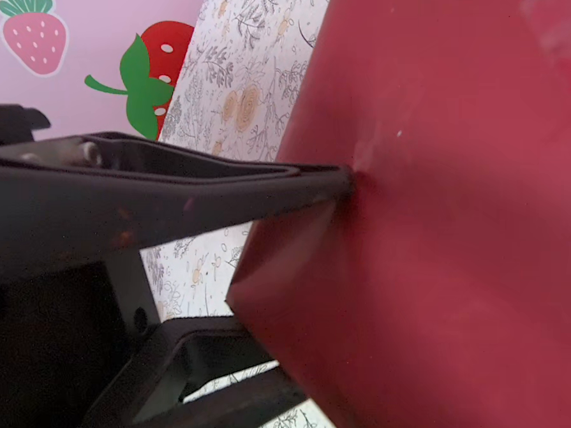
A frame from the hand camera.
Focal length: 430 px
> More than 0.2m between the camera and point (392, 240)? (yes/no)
No.
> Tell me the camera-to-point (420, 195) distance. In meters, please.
0.077m.
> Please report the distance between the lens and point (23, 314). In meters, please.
0.101m.
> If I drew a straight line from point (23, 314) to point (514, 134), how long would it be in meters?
0.105m.
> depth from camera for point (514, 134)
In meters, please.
0.063m.
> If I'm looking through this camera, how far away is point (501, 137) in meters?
0.065m.
